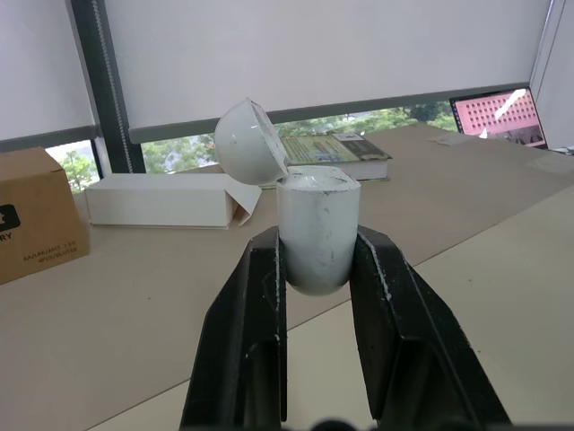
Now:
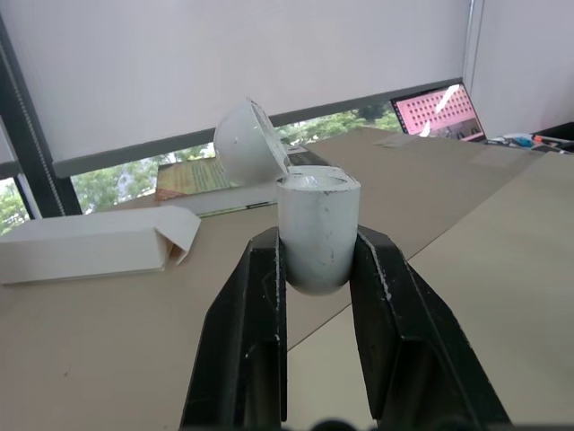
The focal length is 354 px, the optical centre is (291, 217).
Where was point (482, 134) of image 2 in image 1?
[544, 142]
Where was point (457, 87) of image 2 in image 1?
[523, 92]
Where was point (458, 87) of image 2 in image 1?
[524, 92]
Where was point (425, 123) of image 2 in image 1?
[483, 126]
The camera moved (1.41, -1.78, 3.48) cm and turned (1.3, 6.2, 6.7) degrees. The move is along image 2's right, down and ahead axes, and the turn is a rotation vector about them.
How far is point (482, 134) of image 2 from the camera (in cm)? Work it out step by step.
Match in image 1: (544, 142)
Lens distortion: small
With the camera's turn undone = (544, 142) rotated by (-1.3, -6.2, -6.7) degrees = (480, 130)
Disparity in y = 130 - 134 = -4 px, too small to triangulate
Depth ≈ 99.5 cm
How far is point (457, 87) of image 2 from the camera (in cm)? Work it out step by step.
Match in image 1: (523, 92)
Lens distortion: small
With the camera's turn undone = (523, 92) rotated by (-1.3, -6.2, -6.7) degrees = (456, 86)
Disparity in x = 456 - 457 = -1 px, too small to triangulate
Depth ≈ 101.2 cm
